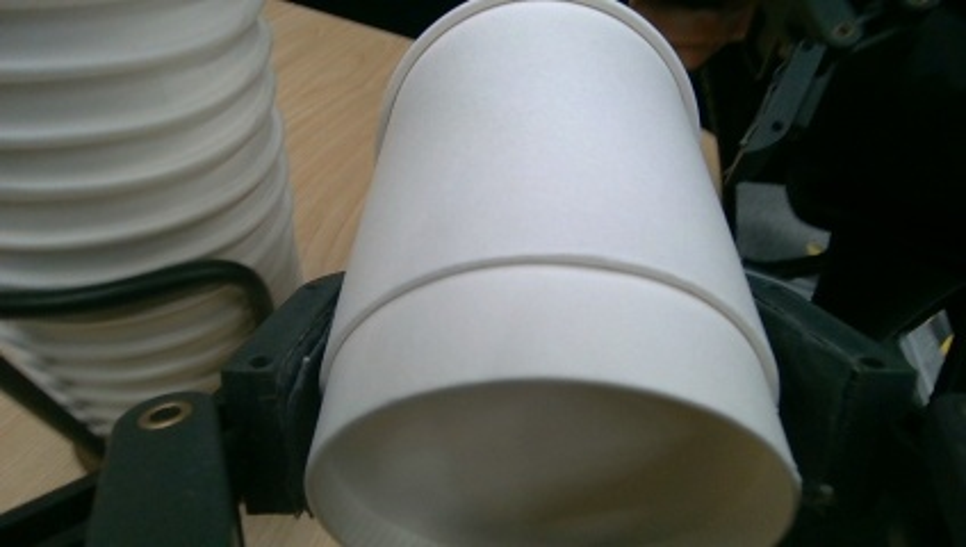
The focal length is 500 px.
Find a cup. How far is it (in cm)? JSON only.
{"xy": [534, 226], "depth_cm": 6.2}
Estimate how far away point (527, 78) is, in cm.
8.1
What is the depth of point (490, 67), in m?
0.085
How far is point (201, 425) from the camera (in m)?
0.062
